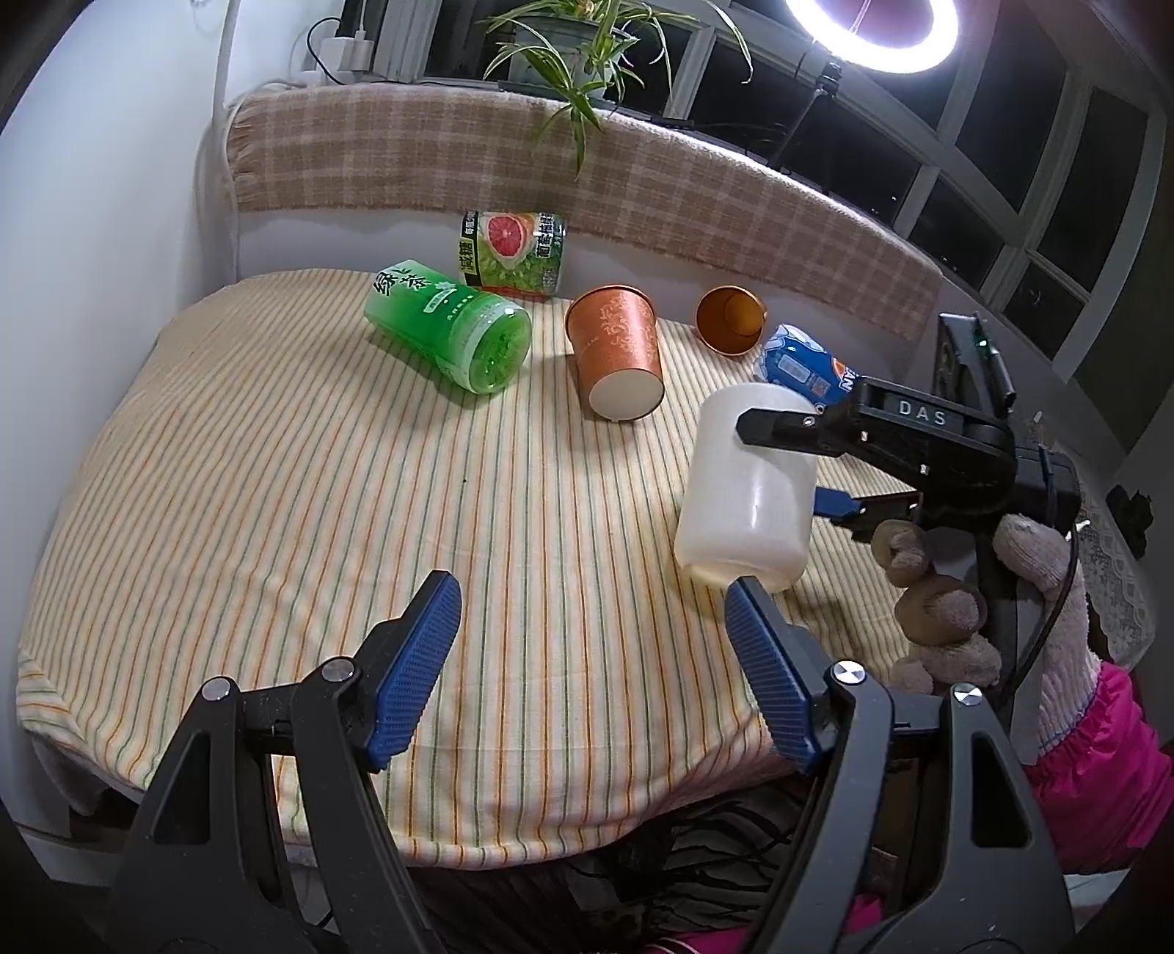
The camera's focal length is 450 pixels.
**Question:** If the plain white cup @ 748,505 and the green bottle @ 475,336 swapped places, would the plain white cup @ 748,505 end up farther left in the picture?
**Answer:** yes

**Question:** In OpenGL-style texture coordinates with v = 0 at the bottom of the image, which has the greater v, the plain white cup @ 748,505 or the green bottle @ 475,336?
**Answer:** the green bottle

